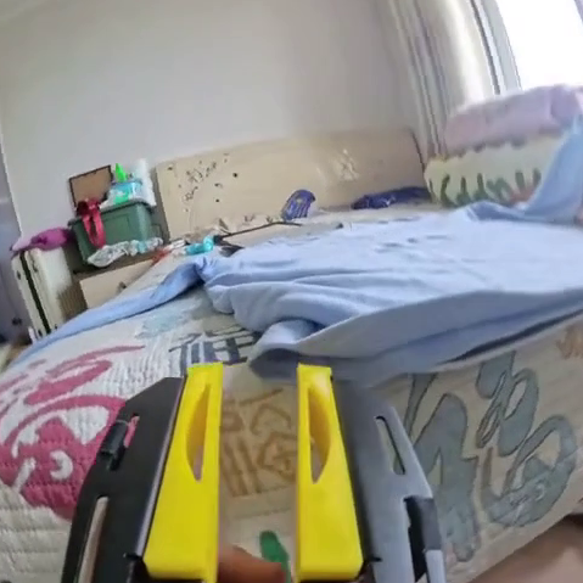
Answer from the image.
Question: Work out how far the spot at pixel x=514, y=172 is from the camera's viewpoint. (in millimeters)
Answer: 1889

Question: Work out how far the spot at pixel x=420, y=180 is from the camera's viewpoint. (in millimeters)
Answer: 4343

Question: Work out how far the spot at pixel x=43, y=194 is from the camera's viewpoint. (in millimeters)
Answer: 3473

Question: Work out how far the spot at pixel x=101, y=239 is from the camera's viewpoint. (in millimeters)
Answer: 3260

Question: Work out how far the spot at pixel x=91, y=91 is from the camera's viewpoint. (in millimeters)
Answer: 3442

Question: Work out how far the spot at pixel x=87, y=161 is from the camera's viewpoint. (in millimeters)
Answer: 3589

